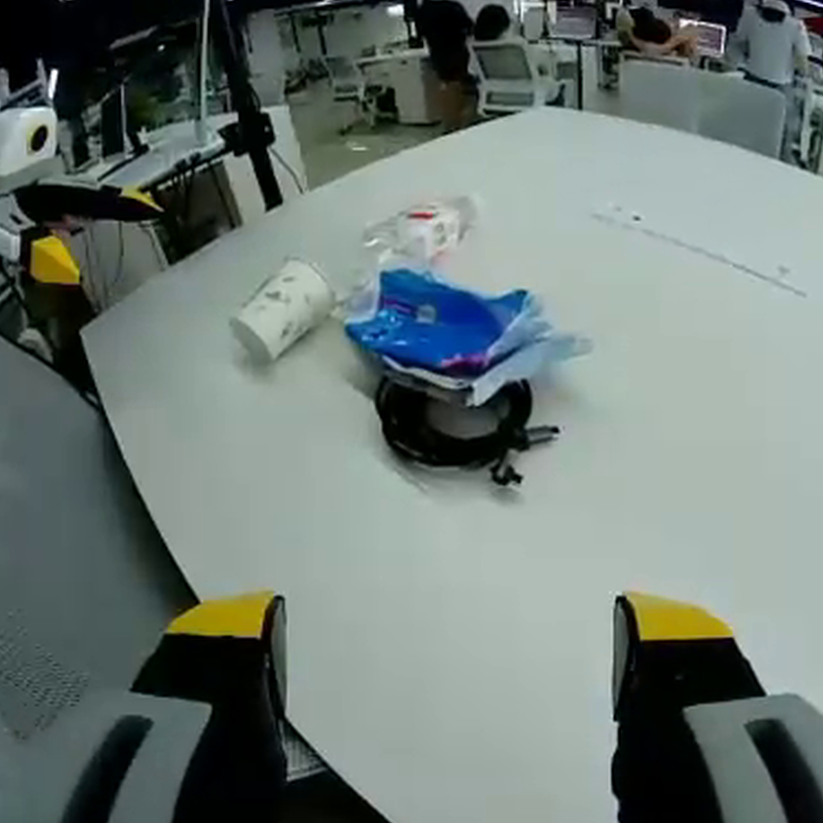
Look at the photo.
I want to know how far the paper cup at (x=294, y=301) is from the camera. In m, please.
0.382 m
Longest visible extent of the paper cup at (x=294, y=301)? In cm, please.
9.1 cm
